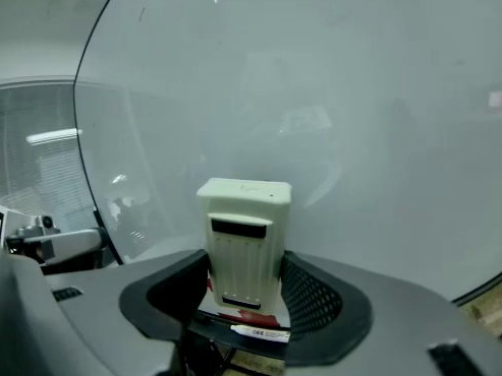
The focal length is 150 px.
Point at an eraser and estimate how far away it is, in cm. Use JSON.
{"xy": [244, 246], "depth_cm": 9.5}
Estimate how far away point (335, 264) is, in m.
0.078
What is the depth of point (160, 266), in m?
0.073
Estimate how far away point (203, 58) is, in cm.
13.4
